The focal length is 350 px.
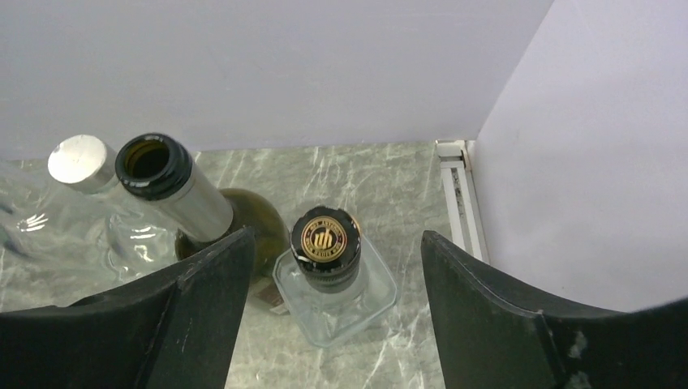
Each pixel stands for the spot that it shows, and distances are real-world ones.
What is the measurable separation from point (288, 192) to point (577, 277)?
1.062 ft

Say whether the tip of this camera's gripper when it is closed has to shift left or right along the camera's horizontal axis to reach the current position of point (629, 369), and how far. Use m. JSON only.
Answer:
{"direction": "right", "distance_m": 0.039}

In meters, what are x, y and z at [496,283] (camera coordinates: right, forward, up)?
(0.036, 0.087, -0.022)

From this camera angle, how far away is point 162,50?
32.9cm

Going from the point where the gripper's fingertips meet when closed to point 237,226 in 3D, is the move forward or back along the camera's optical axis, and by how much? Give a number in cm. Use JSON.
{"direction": "forward", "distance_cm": 6.2}

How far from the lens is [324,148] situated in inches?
19.05

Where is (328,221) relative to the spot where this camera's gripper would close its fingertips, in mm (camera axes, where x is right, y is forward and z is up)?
(-3, -6, 7)

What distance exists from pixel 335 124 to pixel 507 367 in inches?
15.90

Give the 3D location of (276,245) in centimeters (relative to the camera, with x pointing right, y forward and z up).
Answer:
(-5.0, 23.8, -3.6)

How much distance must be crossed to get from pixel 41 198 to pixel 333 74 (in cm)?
27.7

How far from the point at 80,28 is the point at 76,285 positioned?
287 millimetres

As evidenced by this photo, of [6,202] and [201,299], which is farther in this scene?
[6,202]

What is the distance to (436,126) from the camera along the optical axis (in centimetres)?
46.5

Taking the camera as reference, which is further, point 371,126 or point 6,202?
point 371,126

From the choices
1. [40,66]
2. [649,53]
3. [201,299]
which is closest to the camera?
[201,299]

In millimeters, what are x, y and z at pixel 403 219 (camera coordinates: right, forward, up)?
(67, 441, -33)

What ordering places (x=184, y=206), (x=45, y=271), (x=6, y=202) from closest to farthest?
(x=184, y=206) → (x=6, y=202) → (x=45, y=271)

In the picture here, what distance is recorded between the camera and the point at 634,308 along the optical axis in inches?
8.89

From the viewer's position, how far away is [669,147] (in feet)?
0.644

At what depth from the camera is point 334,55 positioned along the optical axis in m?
0.346

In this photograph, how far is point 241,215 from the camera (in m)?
0.217

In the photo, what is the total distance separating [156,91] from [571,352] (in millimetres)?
431

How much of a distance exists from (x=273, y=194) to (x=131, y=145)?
312 mm

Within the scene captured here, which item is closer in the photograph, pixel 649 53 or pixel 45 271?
pixel 649 53

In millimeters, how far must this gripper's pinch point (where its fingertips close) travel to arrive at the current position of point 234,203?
97

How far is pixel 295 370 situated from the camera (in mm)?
371

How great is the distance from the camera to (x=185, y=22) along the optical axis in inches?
11.88
